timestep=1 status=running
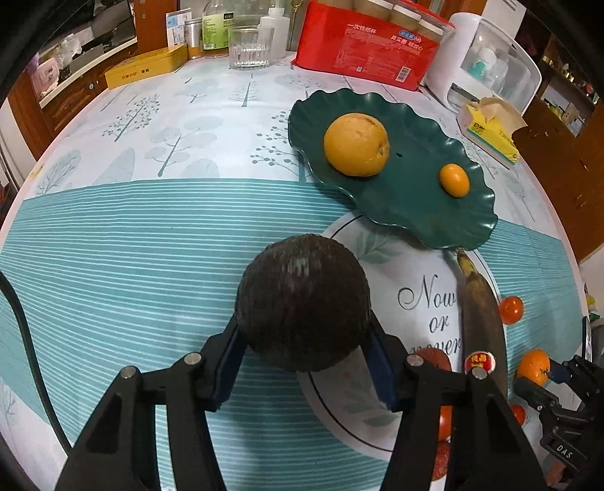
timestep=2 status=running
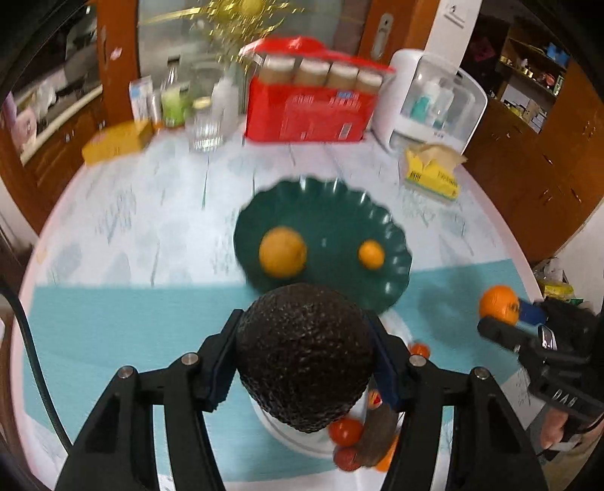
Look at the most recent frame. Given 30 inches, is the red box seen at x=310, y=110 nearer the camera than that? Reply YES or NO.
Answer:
YES
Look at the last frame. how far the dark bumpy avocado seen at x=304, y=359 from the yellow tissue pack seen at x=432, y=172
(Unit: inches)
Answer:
approximately 18.8 inches
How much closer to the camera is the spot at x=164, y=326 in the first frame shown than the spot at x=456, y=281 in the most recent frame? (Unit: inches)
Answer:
8.1 inches
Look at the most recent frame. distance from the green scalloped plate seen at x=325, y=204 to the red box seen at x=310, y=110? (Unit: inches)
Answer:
approximately 8.4 inches
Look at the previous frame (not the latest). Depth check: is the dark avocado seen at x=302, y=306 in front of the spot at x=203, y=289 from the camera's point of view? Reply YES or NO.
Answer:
YES
